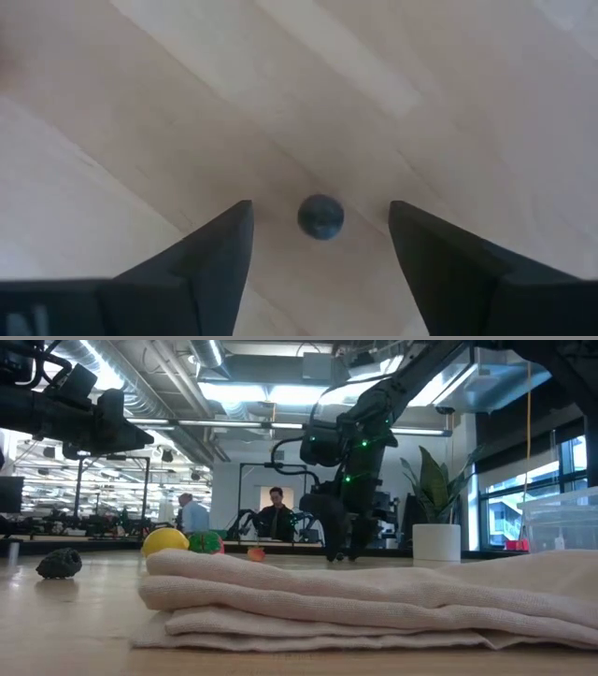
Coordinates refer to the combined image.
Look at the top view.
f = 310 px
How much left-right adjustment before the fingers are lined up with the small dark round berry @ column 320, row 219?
0.1 inches left
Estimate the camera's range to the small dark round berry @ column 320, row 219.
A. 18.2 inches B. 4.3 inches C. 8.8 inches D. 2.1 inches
B
